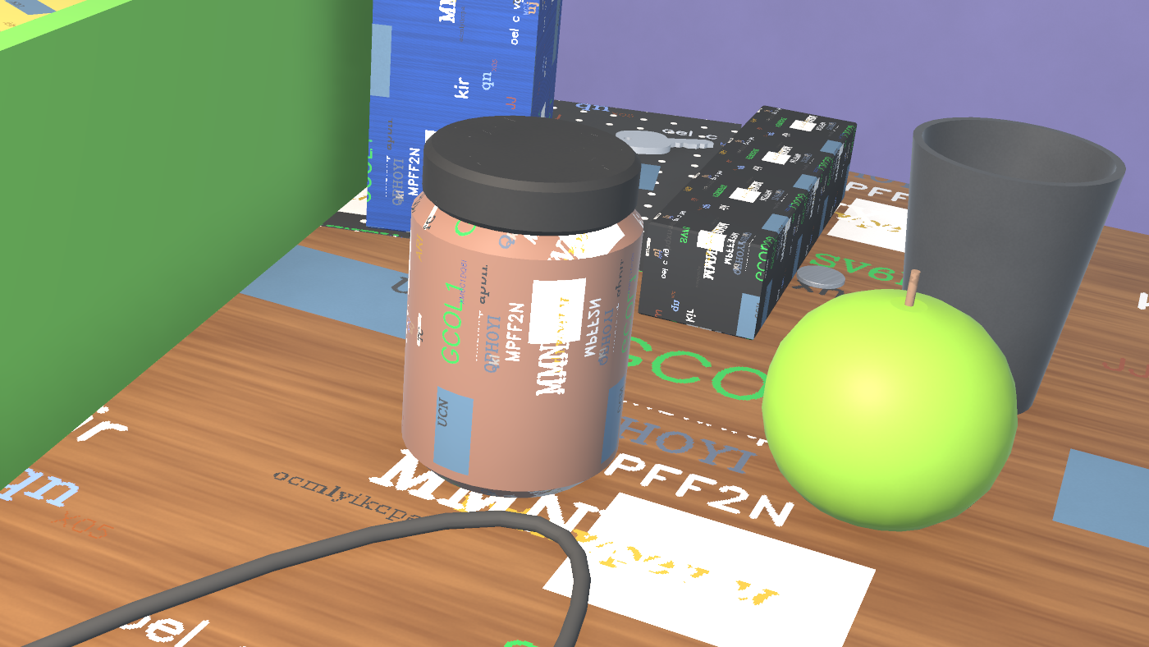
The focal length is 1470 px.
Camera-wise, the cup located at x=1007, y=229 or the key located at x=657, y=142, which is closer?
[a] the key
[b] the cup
b
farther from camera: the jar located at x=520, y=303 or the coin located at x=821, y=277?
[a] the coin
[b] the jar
a
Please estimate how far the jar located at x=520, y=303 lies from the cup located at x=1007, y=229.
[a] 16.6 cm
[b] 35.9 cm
a
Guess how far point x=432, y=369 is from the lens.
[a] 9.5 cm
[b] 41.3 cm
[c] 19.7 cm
b
